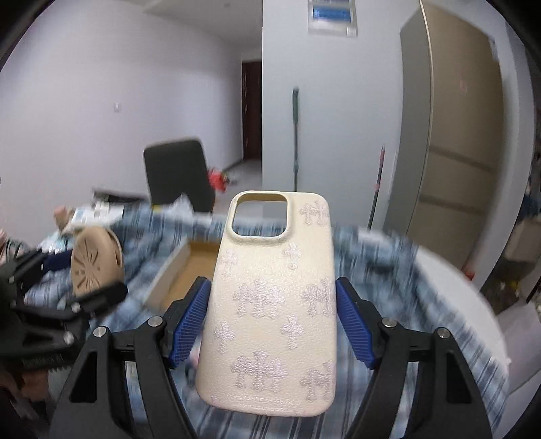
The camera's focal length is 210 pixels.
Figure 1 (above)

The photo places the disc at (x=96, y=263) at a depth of twelve centimetres.
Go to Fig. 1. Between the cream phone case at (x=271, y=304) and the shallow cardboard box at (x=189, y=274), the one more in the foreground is the cream phone case.
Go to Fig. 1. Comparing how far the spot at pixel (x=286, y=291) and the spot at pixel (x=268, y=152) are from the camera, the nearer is the spot at pixel (x=286, y=291).
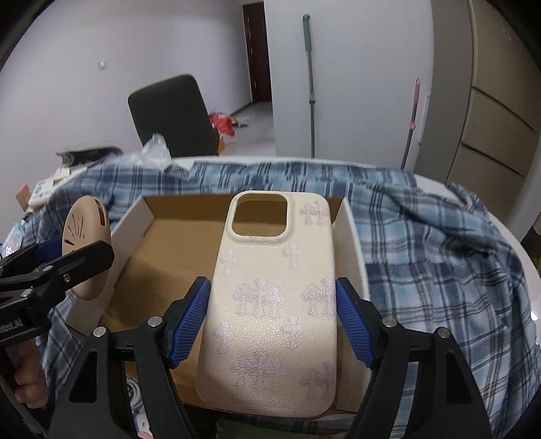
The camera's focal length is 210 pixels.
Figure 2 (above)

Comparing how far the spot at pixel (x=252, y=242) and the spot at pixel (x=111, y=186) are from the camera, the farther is the spot at pixel (x=111, y=186).
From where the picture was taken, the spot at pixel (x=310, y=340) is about nine centimetres away.
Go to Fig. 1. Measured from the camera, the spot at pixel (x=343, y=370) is twenty-one centimetres away.
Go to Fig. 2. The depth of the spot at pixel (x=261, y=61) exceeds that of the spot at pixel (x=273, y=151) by eighty-four centimetres.
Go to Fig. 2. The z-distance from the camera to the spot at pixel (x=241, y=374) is eight centimetres.
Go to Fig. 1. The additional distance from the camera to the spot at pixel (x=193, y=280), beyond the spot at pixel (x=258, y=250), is twenty-four centimetres.
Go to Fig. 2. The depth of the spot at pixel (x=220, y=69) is two hundred thirty-five centimetres.
